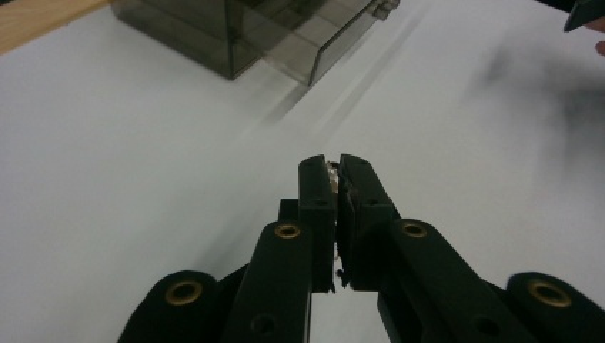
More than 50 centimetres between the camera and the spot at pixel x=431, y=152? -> No.
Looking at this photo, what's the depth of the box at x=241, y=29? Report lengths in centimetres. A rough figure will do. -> Roughly 22 centimetres.
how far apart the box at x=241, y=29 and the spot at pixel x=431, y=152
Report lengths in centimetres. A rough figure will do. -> Roughly 17 centimetres.
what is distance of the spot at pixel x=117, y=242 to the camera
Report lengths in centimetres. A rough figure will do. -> Roughly 18 centimetres.
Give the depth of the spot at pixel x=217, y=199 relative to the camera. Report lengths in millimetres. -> Roughly 198 millimetres.
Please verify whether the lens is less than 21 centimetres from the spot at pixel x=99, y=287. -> Yes.
